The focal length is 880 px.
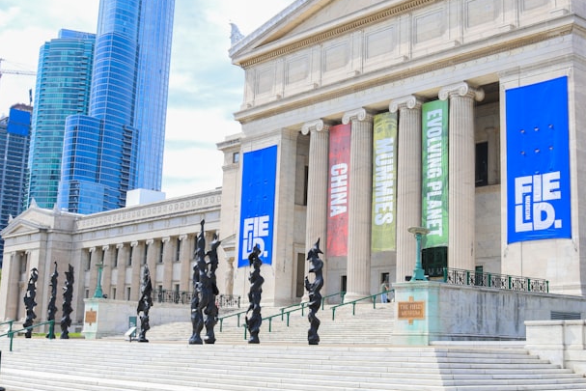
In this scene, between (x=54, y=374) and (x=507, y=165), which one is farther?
(x=507, y=165)

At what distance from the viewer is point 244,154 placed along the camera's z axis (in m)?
56.5

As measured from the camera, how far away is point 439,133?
44.1m

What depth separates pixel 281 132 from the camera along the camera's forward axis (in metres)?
54.0

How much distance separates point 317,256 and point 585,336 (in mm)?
12435

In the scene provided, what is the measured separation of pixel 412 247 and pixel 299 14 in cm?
1741

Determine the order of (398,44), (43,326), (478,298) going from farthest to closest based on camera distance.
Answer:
1. (43,326)
2. (398,44)
3. (478,298)

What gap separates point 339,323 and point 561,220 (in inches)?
419

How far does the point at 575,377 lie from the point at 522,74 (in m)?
19.5

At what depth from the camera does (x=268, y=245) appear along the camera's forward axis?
2088 inches

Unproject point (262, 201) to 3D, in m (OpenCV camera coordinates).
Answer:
(-1.89, 0.34, 54.43)

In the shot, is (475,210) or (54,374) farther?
(475,210)

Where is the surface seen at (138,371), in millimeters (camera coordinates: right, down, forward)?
(-5176, 5895, 30240)

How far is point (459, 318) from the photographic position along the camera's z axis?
3176 centimetres

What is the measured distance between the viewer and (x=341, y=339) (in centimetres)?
3605

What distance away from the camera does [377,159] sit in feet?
156

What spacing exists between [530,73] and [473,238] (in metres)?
8.35

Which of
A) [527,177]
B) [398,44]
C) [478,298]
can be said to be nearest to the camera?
[478,298]

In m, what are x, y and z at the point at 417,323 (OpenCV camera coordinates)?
(4.43, 4.56, 31.28)

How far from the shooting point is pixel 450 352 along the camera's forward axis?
23436 millimetres

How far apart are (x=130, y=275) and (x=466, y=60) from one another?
151 feet

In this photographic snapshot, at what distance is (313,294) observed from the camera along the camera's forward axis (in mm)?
33795

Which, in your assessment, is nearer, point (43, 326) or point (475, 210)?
point (475, 210)
